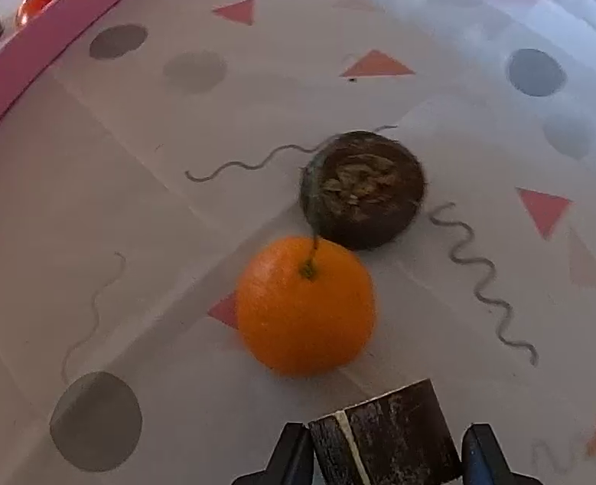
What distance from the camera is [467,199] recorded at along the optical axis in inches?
7.06

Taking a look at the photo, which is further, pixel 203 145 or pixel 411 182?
pixel 203 145

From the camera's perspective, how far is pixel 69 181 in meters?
0.175

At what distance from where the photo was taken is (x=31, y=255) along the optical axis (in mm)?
158

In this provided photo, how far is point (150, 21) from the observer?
0.229 meters

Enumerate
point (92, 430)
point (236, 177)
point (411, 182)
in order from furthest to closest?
point (236, 177) > point (411, 182) > point (92, 430)

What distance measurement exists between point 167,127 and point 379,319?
0.118 metres

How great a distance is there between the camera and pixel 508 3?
21.7cm

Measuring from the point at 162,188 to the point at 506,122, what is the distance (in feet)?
0.508

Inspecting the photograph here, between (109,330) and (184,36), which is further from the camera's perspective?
(184,36)

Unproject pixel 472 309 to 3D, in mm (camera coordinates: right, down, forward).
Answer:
(61, 23, 155)

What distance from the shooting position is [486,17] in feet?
0.733

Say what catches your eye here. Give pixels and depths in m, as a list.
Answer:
- dark round fruit (363,190): 0.154 m

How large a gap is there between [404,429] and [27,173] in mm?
176

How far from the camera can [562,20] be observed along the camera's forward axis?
0.204 metres

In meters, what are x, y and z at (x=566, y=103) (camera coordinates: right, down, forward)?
(0.132, -0.077, 0.206)

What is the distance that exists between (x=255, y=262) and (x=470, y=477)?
82 millimetres

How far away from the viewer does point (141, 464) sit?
0.409 ft
